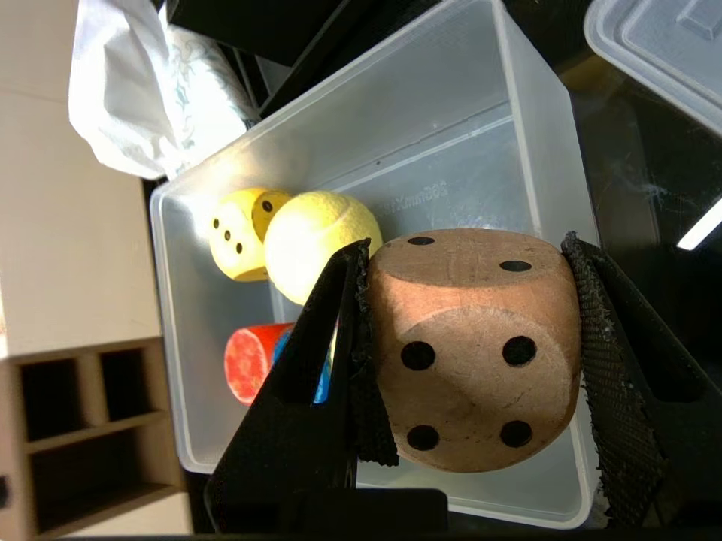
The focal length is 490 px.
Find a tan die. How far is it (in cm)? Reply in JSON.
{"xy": [472, 354], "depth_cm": 8.8}
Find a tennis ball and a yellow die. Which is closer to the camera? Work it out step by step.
Tennis ball: pixel (314, 240), depth ≈ 24.1 cm
Yellow die: pixel (235, 240), depth ≈ 29.3 cm
Comparison: 24.1 < 29.3
Answer: tennis ball
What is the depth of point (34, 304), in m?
0.95
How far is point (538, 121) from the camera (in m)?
0.17
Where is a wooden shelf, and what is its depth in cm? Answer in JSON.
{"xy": [80, 420], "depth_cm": 98.9}
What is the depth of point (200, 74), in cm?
34.7
